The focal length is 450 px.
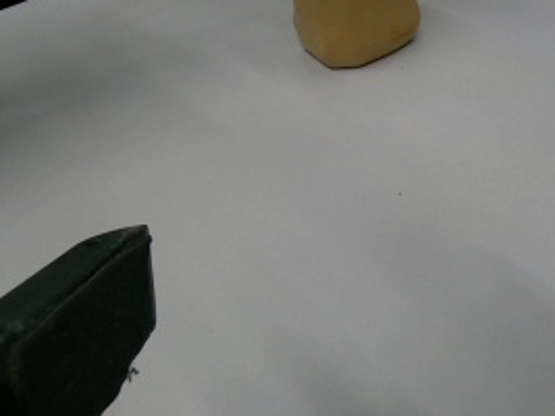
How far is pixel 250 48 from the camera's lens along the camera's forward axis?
1.144 ft

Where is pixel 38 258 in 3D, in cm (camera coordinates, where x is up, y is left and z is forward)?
(-2.6, 12.1, 24.6)

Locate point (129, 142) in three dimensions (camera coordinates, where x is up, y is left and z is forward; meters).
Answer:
(0.042, 0.093, 0.300)

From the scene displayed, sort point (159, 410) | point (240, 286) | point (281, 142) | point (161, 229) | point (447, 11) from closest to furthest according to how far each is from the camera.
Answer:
point (159, 410) → point (240, 286) → point (161, 229) → point (281, 142) → point (447, 11)

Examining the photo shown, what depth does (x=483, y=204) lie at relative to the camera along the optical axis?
0.192m

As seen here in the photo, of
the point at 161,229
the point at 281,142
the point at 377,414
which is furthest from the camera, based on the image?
the point at 281,142

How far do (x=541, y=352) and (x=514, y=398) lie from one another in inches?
0.75

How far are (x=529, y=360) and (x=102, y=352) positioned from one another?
134 millimetres

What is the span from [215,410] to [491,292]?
0.363ft

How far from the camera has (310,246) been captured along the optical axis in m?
0.203

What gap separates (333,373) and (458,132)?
0.462 feet

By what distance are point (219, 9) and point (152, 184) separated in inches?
8.94

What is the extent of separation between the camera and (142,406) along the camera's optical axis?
174 millimetres

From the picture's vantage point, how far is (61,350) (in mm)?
66

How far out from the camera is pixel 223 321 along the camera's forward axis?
18.9 centimetres

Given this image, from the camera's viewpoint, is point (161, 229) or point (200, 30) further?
point (200, 30)

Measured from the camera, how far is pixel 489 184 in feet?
0.651

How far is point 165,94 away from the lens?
1.086 ft

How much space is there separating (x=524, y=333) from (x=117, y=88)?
32.1 centimetres

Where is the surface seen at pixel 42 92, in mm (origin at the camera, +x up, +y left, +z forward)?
(92, 186, 381)

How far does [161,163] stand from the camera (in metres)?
0.275

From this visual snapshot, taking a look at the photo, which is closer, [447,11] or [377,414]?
[377,414]

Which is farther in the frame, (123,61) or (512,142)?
(123,61)
